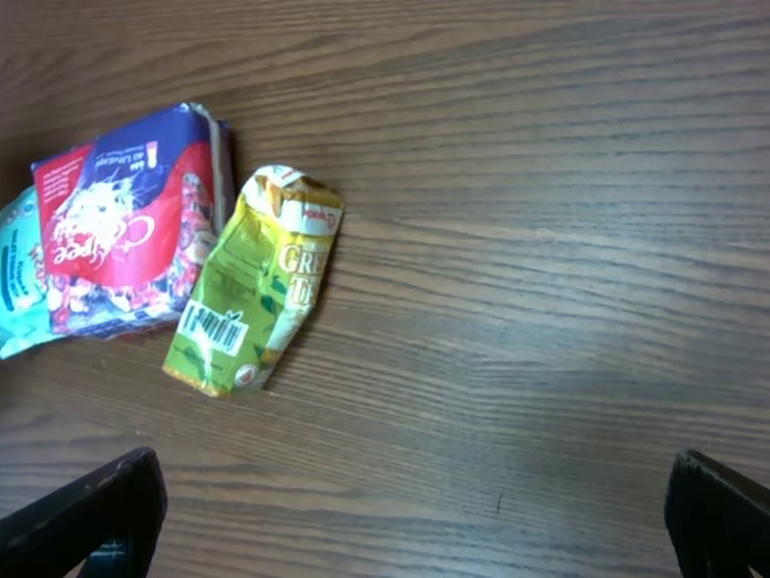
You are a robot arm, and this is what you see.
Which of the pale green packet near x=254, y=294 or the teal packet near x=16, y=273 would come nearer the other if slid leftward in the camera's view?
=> the pale green packet
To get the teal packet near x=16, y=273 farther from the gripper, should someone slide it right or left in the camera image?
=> left
